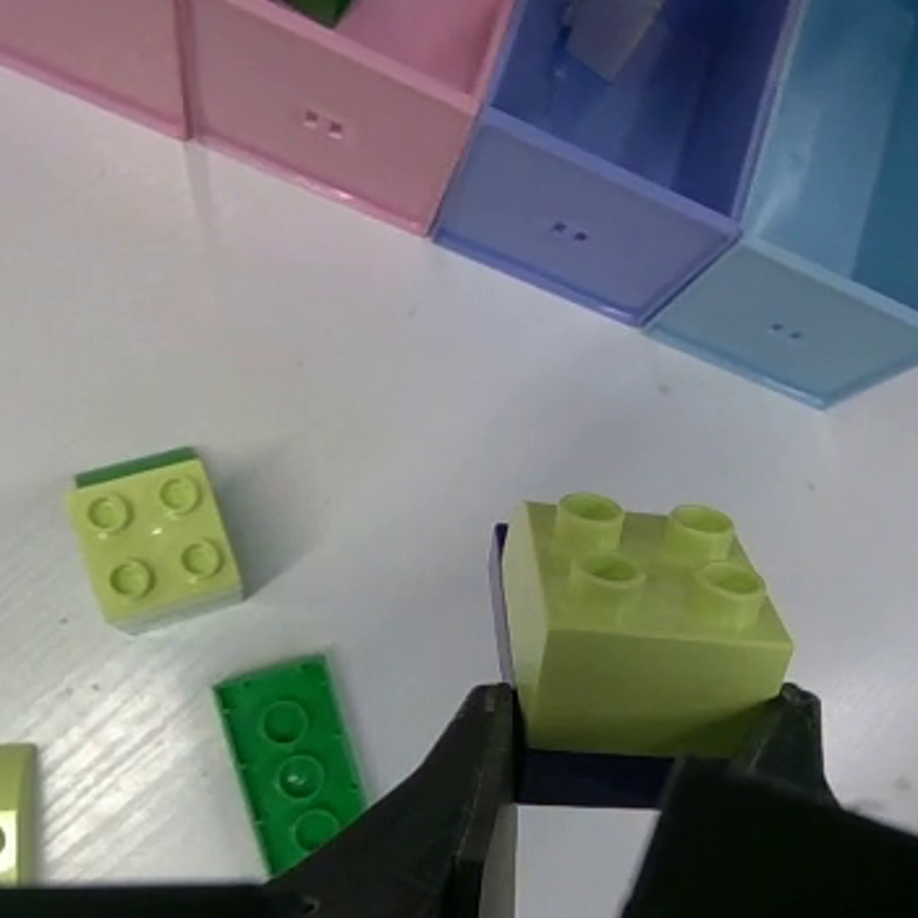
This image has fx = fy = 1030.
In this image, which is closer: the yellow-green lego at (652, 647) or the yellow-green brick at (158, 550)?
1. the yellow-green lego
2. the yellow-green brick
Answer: 1.
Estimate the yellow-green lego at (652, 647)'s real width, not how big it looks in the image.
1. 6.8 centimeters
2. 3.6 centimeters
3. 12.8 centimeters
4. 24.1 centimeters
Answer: 2.
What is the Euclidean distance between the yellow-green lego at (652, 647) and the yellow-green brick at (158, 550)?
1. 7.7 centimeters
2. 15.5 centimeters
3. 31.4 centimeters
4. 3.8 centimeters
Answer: 2.
